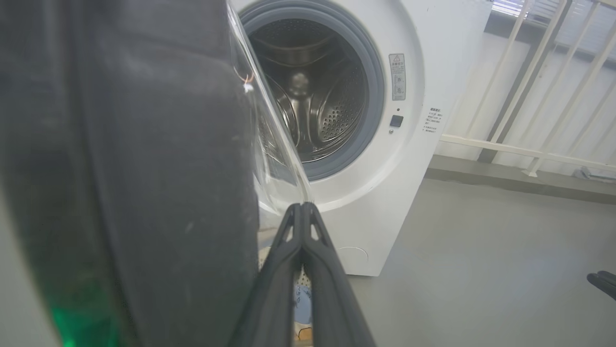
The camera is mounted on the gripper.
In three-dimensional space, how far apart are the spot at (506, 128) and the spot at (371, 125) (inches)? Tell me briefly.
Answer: My estimate is 53.1 inches.
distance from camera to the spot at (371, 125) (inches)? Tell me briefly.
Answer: About 18.2 inches.
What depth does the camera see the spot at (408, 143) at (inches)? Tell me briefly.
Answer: The camera is 18.3 inches from the spot at (408, 143).
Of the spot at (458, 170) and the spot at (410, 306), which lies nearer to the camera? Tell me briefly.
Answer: The spot at (410, 306) is closest.
